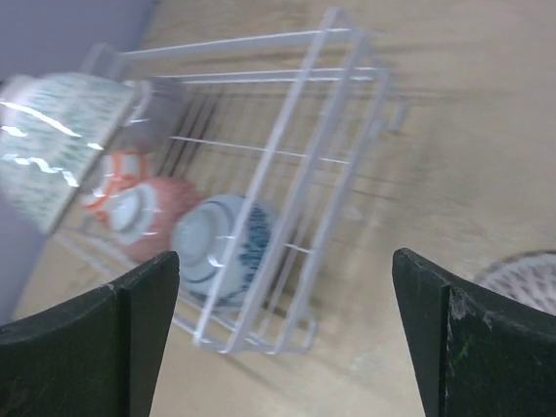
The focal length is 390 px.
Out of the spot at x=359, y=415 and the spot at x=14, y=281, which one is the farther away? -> I think the spot at x=14, y=281.
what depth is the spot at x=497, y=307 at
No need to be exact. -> Estimated at 8cm.
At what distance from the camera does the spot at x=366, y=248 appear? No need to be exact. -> The spot at x=366, y=248 sits about 35cm away.
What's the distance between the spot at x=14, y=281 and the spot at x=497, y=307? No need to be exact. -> That's roughly 87cm.
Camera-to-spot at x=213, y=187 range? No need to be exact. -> It's about 50cm away.
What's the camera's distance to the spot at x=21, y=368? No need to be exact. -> 6cm, roughly.
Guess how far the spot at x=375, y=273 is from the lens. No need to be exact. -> That's 33cm.
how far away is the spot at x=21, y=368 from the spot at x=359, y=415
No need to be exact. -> 30cm or so.
